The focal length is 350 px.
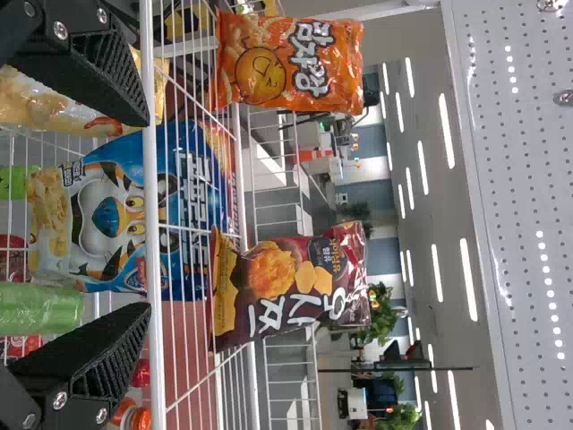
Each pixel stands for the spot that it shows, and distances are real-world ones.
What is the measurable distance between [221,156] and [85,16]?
0.44 metres

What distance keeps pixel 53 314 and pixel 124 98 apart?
0.45 meters

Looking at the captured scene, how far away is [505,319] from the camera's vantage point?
47.6 centimetres

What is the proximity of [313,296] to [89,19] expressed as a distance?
402 mm

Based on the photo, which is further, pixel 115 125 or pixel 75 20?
pixel 115 125

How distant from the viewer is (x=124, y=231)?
0.49m

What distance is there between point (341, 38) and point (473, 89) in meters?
0.21

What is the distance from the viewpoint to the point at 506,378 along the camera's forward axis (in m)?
0.47

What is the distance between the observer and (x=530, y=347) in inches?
18.39

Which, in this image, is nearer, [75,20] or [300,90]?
[75,20]

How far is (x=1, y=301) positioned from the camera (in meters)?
0.40

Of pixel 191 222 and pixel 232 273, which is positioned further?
pixel 191 222

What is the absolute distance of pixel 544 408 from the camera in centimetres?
45.7

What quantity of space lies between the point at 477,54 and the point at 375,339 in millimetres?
7358

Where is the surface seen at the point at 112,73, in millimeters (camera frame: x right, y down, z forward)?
(-62, -49, 122)

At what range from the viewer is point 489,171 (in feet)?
1.64

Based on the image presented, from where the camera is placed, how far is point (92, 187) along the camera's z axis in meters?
0.49

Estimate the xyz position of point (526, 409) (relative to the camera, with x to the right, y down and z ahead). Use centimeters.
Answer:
(31.1, 26.0, 46.0)

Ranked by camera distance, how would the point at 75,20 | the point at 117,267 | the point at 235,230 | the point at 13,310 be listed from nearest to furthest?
1. the point at 75,20
2. the point at 13,310
3. the point at 117,267
4. the point at 235,230

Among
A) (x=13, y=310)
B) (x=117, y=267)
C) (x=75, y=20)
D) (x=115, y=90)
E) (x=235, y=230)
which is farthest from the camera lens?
(x=235, y=230)

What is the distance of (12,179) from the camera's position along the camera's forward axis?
610 millimetres

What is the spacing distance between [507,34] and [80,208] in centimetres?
66.3

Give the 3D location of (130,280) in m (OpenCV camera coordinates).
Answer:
(-0.220, 0.094, 0.483)
